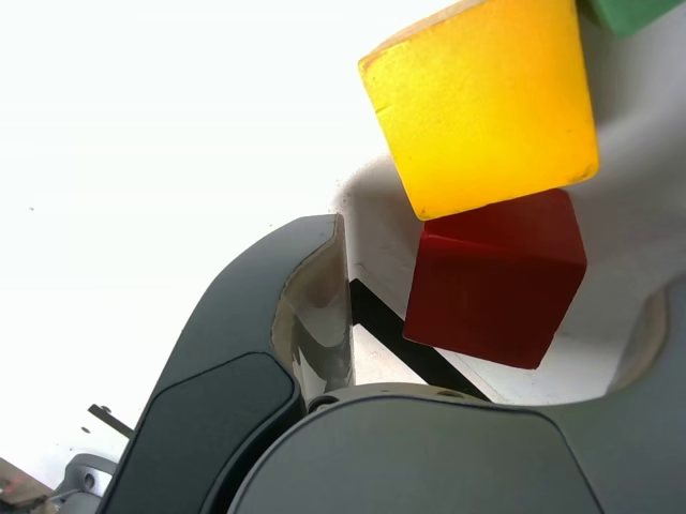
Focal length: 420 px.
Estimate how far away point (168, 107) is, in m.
0.152
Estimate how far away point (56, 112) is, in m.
0.168
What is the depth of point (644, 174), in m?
0.119
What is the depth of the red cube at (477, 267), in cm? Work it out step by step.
Real span ~ 4.0 cm
Edge pixels: (417, 256), (579, 286)
Span in pixels = sqrt((579 - 417)**2 + (286 - 256)**2) = 165 px
Distance = focal length * real span / span in pixels = 420 * 4.0 / 165 = 10.2 cm
